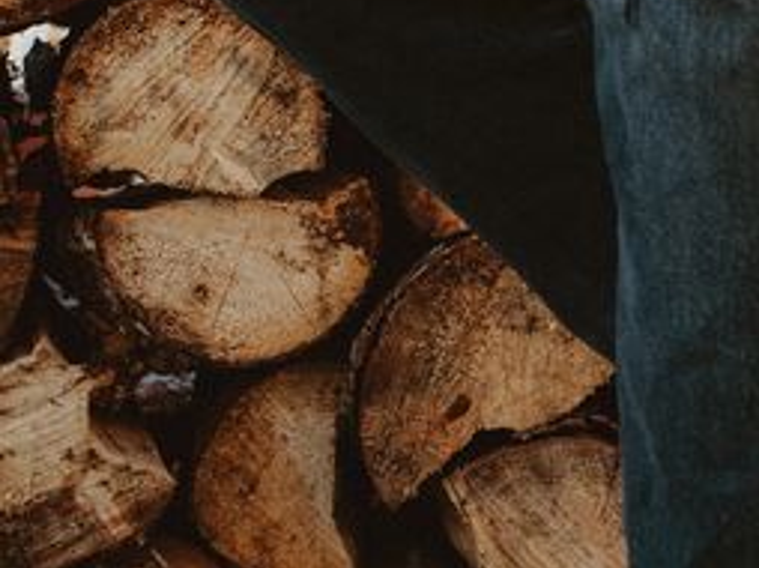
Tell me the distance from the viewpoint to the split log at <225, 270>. about 1.67m
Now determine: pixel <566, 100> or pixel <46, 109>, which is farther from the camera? pixel <46, 109>
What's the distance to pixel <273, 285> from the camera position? about 1.68m
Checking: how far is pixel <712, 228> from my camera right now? about 1.09m
